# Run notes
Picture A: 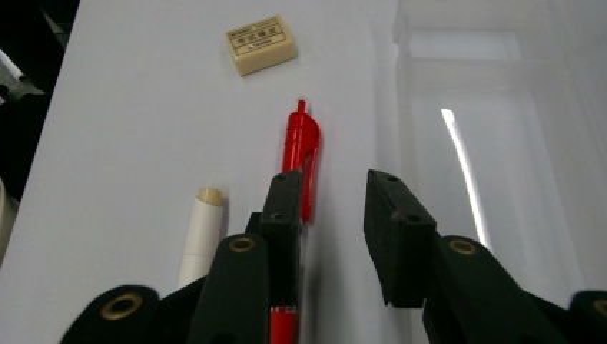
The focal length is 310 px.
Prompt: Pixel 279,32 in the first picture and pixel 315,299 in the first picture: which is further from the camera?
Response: pixel 279,32 in the first picture

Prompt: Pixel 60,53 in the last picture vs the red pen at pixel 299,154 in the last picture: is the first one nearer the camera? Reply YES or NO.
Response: NO

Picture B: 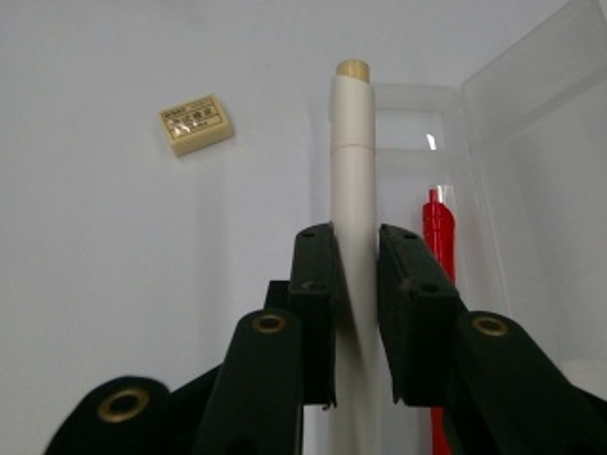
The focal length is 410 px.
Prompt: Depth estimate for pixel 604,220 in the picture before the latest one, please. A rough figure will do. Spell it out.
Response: five inches

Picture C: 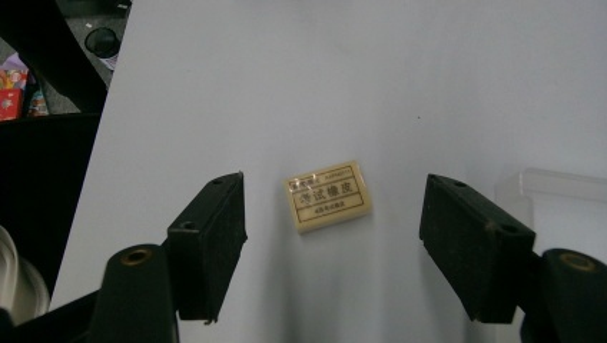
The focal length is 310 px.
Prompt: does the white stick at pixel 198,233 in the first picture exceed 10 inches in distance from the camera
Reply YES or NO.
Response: NO

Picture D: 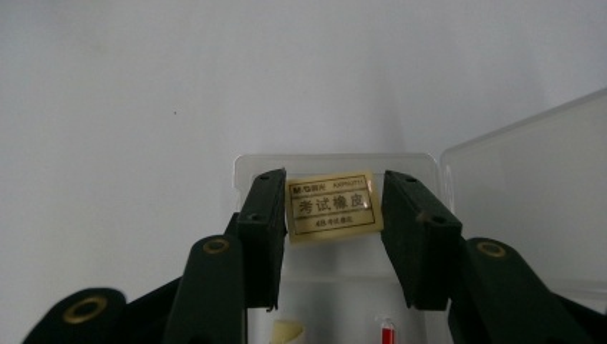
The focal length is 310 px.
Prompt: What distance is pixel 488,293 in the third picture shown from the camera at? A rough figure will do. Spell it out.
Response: three inches

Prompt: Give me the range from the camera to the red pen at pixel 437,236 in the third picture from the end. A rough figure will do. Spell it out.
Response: eight inches

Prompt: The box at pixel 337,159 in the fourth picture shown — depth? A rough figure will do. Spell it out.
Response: five inches

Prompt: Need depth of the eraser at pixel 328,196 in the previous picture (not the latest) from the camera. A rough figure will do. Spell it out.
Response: five inches

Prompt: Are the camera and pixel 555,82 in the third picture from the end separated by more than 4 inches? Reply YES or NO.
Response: YES

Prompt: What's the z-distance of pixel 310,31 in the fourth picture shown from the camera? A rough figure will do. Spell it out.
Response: six inches

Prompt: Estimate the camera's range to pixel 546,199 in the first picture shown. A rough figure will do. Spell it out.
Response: five inches

